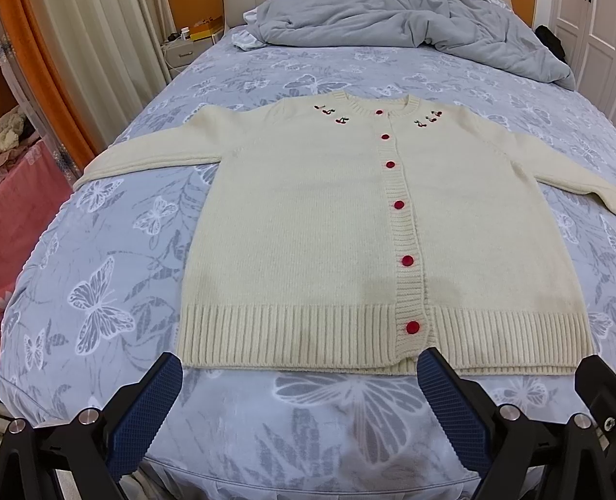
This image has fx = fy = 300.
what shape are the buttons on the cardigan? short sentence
The buttons are round.
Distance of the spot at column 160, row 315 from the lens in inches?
About 11 inches from the camera.
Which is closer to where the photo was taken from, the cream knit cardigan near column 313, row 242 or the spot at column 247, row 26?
The cream knit cardigan near column 313, row 242 is closest.
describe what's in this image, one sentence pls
A cream knit cardigan with red buttons is spread out on a bed with a butterfly-patterned sheet, with a grey duvet bunched up behind it and black gripper parts in the foreground.
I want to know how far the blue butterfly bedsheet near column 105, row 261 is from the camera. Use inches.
13 inches.
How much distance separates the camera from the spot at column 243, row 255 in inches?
Around 13 inches.
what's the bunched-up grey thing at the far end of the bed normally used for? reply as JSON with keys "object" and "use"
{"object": "duvet", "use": "keeping warm in bed"}
